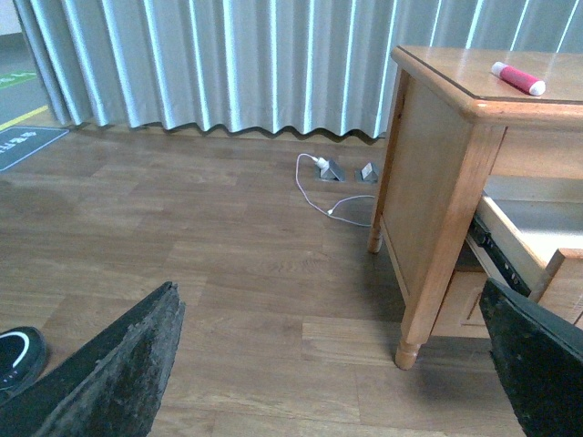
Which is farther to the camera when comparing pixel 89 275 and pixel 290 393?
pixel 89 275

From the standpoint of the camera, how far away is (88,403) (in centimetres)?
6.1

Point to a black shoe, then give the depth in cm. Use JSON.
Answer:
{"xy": [18, 356], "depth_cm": 62.1}

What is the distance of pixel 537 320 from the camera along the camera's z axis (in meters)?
0.077

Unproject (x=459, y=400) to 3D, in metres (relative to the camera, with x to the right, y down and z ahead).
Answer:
(0.303, 0.317, 0.647)

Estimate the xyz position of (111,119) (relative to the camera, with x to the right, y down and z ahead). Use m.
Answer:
(-0.851, -0.495, 1.710)

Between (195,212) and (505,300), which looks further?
(195,212)

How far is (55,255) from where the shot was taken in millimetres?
958

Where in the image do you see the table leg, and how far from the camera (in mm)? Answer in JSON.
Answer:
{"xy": [442, 247], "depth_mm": 509}

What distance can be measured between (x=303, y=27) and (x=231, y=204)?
2.566 ft

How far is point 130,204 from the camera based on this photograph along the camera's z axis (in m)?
1.174

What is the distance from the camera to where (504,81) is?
18.26 inches

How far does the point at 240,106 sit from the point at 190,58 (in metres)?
0.281

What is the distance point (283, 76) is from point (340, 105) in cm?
27.3

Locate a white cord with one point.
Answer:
[330, 211]

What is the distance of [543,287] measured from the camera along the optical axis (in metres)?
0.343

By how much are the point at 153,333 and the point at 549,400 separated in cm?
8.5

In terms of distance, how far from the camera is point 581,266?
0.320m

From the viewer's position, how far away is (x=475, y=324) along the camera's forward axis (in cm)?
60.3

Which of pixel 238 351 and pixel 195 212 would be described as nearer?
pixel 238 351
